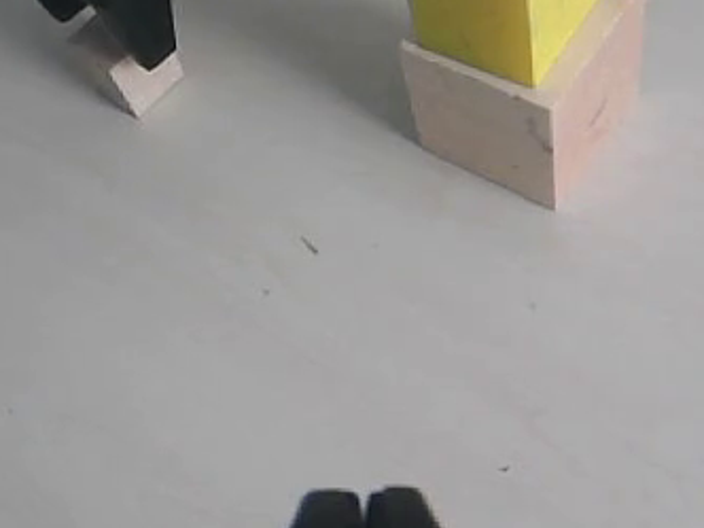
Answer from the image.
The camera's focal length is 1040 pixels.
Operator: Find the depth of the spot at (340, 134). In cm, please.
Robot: 55.2 cm.
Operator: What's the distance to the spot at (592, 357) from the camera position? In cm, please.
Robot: 46.0 cm.
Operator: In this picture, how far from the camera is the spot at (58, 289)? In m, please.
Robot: 0.539 m.
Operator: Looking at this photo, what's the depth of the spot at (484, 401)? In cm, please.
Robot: 46.0 cm.
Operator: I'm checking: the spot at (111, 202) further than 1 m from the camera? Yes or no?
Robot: No.
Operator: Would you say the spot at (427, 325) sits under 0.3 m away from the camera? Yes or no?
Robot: No.
